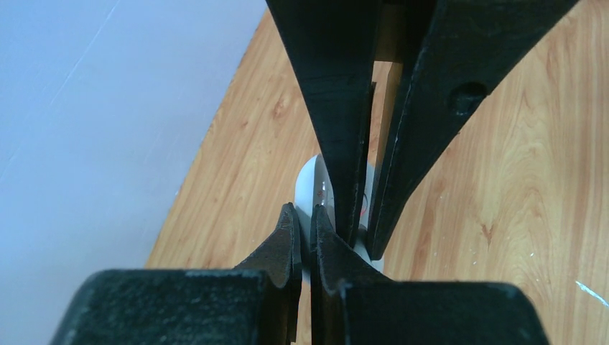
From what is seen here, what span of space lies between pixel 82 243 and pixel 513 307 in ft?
1.82

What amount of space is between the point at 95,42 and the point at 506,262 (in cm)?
58.8

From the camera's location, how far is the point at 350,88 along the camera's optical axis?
0.07 metres

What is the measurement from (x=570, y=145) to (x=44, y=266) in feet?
2.20

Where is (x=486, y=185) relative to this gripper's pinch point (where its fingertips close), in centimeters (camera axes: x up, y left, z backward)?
(0.6, -20.8, -21.2)

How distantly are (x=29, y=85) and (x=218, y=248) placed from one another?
320 mm

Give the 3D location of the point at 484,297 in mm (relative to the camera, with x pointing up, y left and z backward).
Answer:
(-13, -19, -34)

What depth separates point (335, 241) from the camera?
99mm

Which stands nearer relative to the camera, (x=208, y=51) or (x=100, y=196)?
(x=100, y=196)

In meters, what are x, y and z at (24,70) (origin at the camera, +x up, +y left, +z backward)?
(0.127, 0.346, -0.372)

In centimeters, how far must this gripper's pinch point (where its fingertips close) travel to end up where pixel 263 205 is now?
34.1

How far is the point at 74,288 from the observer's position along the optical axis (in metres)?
0.45

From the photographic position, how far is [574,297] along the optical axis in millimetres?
289

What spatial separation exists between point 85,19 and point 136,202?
0.27 m

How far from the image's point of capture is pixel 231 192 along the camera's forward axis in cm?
52.2

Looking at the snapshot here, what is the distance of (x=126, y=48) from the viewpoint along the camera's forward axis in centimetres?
46.6

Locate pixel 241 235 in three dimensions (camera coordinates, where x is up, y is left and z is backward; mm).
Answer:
(-92, 105, -477)

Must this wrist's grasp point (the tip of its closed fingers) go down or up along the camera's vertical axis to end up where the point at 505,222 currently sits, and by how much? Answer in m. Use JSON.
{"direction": "down", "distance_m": 0.034}

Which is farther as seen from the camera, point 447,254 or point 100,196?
point 100,196

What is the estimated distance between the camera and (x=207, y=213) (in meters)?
0.52

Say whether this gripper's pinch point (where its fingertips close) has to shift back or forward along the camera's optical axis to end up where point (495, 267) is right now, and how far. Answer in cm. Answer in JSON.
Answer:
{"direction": "forward", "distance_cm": 17.5}

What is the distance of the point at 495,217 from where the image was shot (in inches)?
13.53

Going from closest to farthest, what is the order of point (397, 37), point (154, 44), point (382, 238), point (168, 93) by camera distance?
point (397, 37)
point (382, 238)
point (154, 44)
point (168, 93)

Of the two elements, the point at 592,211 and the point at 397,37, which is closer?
the point at 397,37

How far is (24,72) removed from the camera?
0.37 metres

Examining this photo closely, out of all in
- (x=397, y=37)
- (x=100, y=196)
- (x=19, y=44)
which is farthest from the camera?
(x=100, y=196)
